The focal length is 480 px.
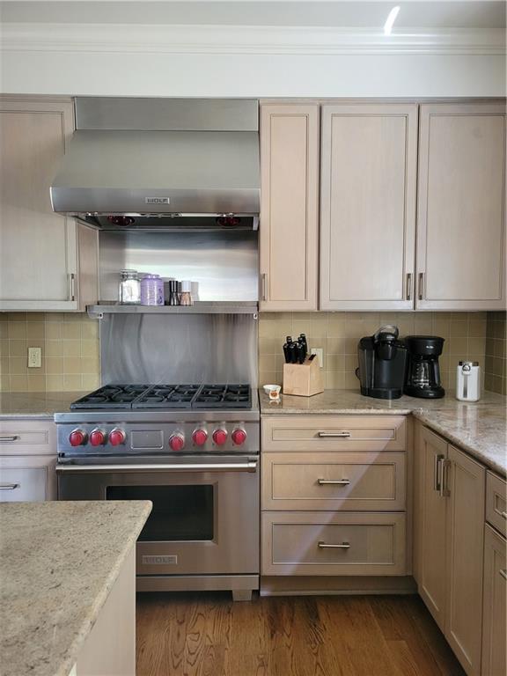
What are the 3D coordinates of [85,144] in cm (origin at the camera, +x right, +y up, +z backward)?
(-81, 93, -232)

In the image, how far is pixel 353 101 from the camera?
95.6 inches

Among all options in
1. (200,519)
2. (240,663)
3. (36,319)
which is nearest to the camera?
(240,663)

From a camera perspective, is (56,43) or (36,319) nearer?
(56,43)

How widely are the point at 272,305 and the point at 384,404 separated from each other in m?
0.75

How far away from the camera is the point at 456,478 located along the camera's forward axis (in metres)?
1.80

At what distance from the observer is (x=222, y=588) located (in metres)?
2.29

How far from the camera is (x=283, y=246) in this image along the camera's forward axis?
247 centimetres

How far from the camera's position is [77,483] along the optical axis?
224 cm

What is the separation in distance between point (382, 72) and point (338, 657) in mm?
2687

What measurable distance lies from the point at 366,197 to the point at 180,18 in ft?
4.05

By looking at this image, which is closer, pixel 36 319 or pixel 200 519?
pixel 200 519

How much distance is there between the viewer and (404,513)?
7.58 feet

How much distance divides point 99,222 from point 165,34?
998mm

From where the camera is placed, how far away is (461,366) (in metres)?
2.46

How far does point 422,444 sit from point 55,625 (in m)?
1.78

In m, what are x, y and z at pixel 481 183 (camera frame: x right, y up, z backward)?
(1.16, 0.78, -2.45)

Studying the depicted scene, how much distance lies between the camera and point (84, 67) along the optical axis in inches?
94.4

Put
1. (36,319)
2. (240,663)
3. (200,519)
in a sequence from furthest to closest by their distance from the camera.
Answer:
(36,319) > (200,519) > (240,663)

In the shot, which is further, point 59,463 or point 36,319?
point 36,319

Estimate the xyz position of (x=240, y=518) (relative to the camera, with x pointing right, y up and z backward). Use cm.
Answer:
(-6, -86, -229)

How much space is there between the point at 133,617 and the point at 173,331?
180cm

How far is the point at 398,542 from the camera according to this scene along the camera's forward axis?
231cm
